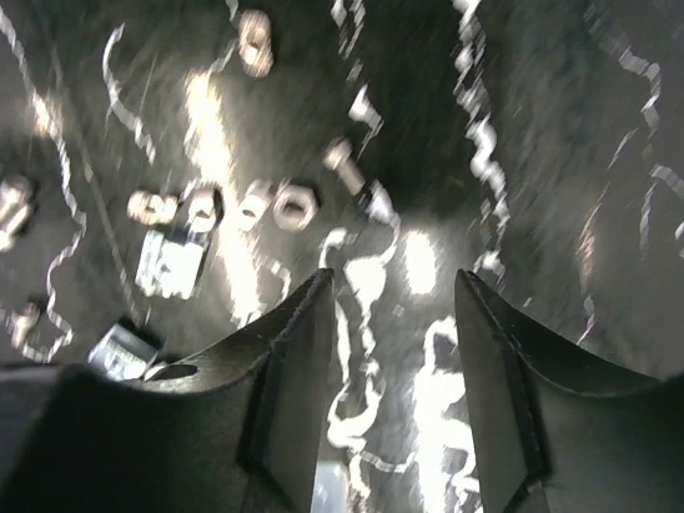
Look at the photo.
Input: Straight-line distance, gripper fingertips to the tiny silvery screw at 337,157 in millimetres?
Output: approx. 45mm
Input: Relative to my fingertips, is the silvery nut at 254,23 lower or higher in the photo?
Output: higher
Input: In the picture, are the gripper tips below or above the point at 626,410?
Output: above
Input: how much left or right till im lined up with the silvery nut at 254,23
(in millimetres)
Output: left by 41mm
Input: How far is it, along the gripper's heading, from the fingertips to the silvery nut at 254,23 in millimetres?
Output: approx. 55mm
